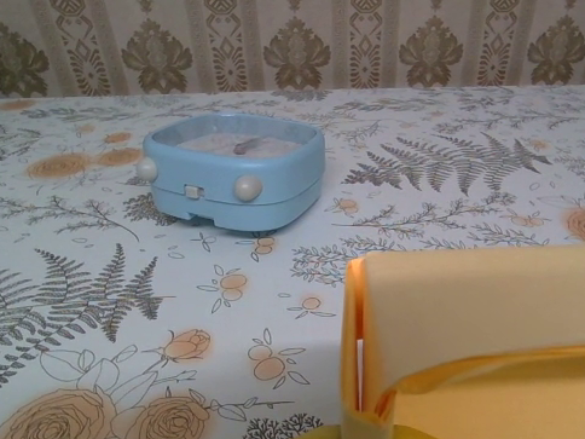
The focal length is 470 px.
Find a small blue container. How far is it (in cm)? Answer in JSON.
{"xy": [244, 172], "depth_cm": 23.2}
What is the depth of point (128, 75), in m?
0.482
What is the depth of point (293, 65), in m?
0.492
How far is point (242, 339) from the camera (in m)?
0.206
